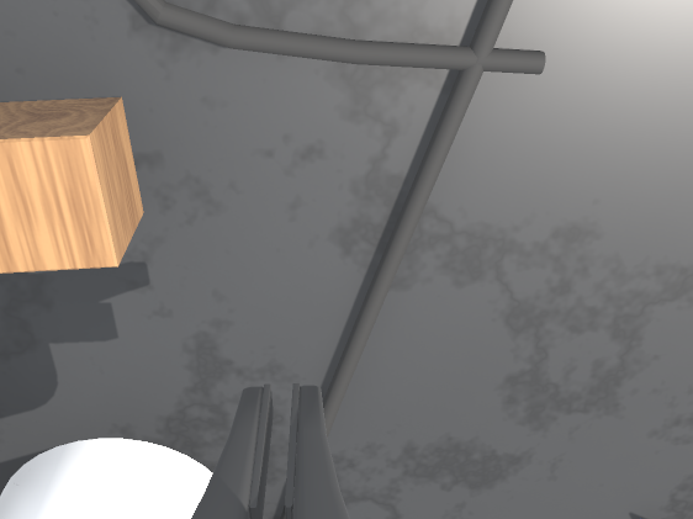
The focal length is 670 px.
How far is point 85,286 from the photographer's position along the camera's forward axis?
0.613 ft

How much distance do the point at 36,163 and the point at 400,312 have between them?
0.347 feet

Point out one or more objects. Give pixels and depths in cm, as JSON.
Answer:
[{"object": "block", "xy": [46, 185], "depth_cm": 14.0}]

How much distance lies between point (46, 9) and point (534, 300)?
0.149m

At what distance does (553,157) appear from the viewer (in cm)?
17.8

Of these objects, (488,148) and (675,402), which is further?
(675,402)

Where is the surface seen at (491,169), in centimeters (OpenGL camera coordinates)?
(3.9, 2.4, -17.9)

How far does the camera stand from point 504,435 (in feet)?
0.737

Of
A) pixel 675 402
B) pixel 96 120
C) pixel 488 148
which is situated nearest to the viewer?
pixel 96 120

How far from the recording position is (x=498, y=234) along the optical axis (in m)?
0.188

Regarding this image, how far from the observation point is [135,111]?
0.165 metres

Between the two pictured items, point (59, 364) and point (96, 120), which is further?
point (59, 364)

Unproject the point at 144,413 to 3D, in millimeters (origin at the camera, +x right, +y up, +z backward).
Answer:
(-63, -48, -210)

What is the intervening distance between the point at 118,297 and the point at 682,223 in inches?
6.33

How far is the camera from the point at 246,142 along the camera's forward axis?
170 millimetres

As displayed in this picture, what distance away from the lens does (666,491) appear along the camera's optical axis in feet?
0.797

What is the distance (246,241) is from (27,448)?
0.336 ft

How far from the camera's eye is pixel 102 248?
14.8cm
